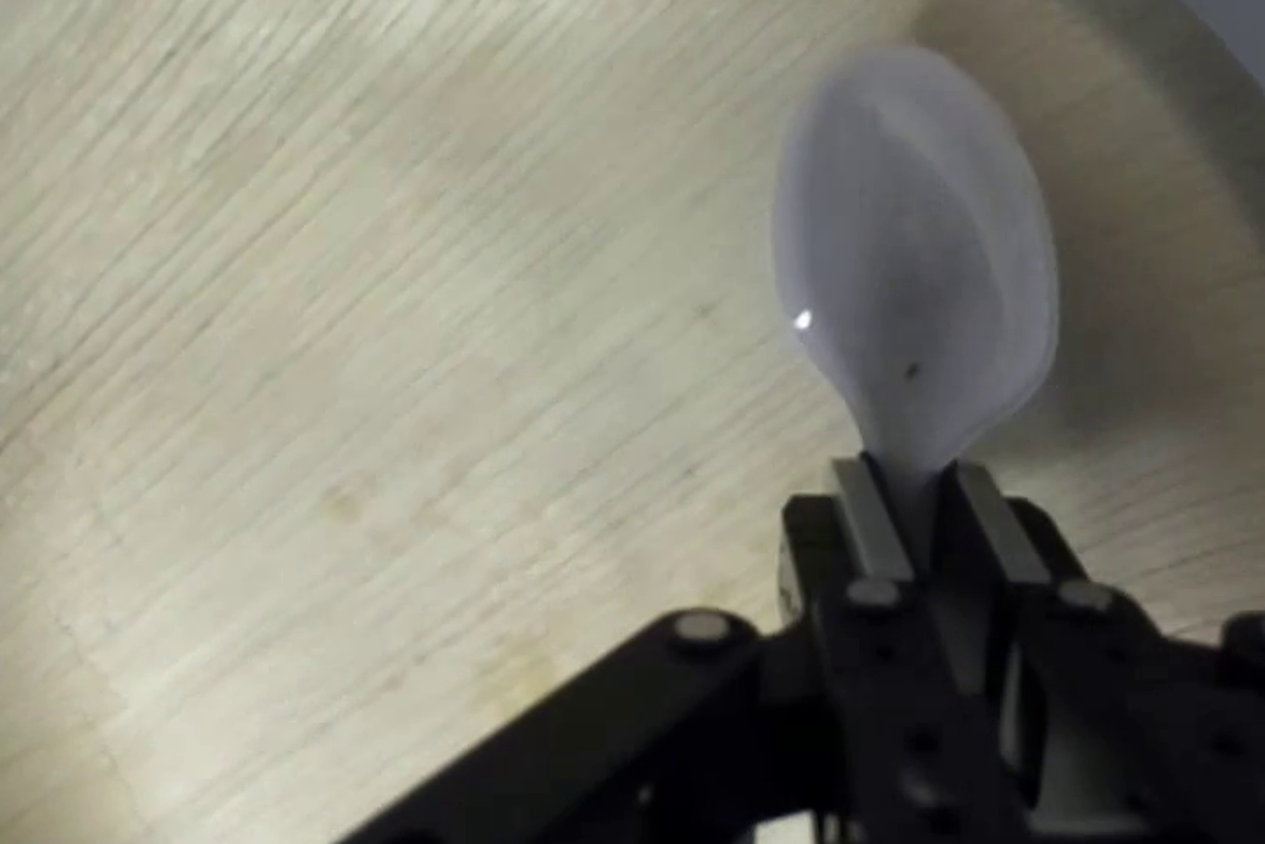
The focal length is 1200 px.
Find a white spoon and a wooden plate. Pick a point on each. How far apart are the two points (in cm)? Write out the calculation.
White spoon: pixel (918, 243), depth ~ 16.6 cm
Wooden plate: pixel (271, 349), depth ~ 20.5 cm
Gap in the image plane ~ 10.3 cm
Depth gap = 20.5 - 16.6 = 3.9 cm
Distance = sqrt(gap in the image plane**2 + depth gap**2) = sqrt(10.3**2 + 3.9**2) = 11.0 cm
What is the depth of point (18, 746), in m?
0.212
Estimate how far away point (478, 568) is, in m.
0.210
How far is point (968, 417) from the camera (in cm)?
16.7
